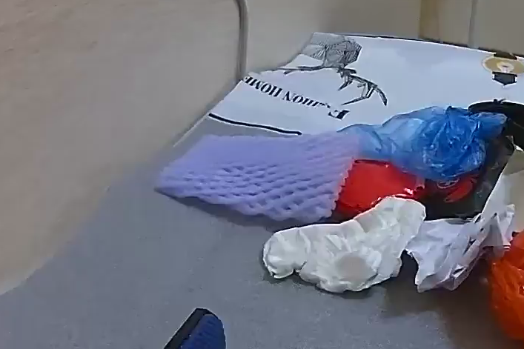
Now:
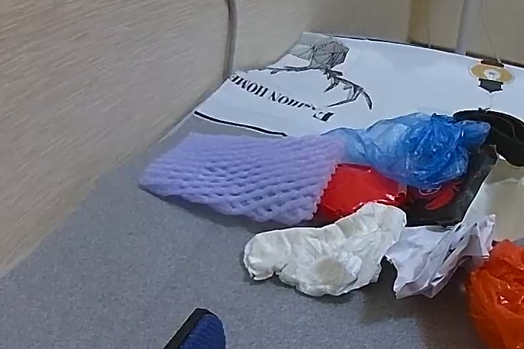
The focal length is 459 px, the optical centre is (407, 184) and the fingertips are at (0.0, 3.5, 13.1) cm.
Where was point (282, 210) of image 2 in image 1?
[301, 209]
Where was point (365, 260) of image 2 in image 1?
[385, 255]
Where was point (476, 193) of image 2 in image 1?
[494, 184]
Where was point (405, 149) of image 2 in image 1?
[422, 143]
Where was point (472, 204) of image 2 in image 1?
[491, 195]
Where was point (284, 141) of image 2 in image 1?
[299, 139]
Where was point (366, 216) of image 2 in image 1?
[385, 211]
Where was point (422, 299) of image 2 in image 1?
[443, 291]
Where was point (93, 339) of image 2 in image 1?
[112, 344]
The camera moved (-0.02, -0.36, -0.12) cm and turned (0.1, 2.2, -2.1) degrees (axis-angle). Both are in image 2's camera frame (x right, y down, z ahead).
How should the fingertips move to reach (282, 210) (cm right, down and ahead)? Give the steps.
Match in image 1: (301, 209)
Lens distortion: small
With the camera's turn undone = (301, 209) rotated by (-0.1, -2.2, 2.1) degrees = (281, 206)
Disparity in y = 206 - 210 = -4 px, too small to triangulate
Depth ~ 29.1 cm
Right of the camera ~ -8.2 cm
Down from the camera ~ 1.7 cm
From the fingertips = (right, down, depth) - fingertips = (-8.2, 1.7, 29.1) - (0.0, 3.5, 13.1) = (-8.2, -1.8, 16.0) cm
Would the fingertips close on that exact spot? no
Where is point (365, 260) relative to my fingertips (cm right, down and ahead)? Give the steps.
Match in image 1: (385, 255)
Lens distortion: small
With the camera's turn undone = (385, 255) rotated by (-0.1, -2.2, 2.1) degrees = (365, 255)
Disparity in y = 255 - 260 = -5 px, too small to triangulate
Depth ~ 26.0 cm
Right of the camera = (x - centre x) * depth / focal length = (365 - 407) * 26.0 / 459 = -2.4 cm
Down from the camera = (y - centre y) * depth / focal length = (260 - 184) * 26.0 / 459 = 4.3 cm
From the fingertips = (right, down, depth) - fingertips = (-2.4, 4.3, 26.0) - (0.0, 3.5, 13.1) = (-2.4, 0.8, 12.9) cm
Would the fingertips close on that exact spot? no
